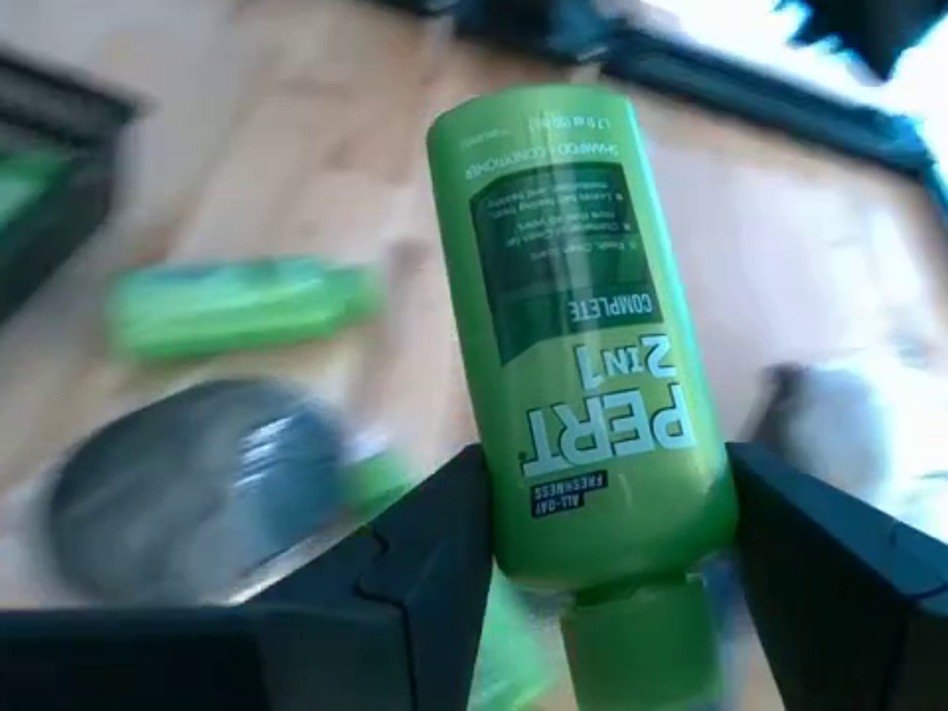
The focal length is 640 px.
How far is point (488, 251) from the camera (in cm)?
10.0
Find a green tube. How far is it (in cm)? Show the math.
Pixel: (595, 415)
Opposite edges: (476, 420), (704, 380)
Span in the image = √((704 - 476)² + (420 - 380)²) = 231 px
Physical span ≈ 3.5 cm
Distance = focal length × physical span / span in the image = 640 × 3.5 / 231 = 9.7 cm
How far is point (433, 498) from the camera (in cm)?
8.2
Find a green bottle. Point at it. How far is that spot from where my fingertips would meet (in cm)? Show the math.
Where the fingertips would meet: pixel (620, 464), depth ≈ 10.9 cm
Green bottle: pixel (204, 309), depth ≈ 24.4 cm
Forward = object depth - fingertip depth = 24.4 - 10.9 = 13.5 cm
Right of the fingertips ≈ -14.6 cm
Down from the fingertips ≈ -3.6 cm
Total distance = √(forward² + right² + down²) = √(13.5² + (-14.6)² + (-3.6)²) = 20.2 cm
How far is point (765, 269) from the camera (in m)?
0.411
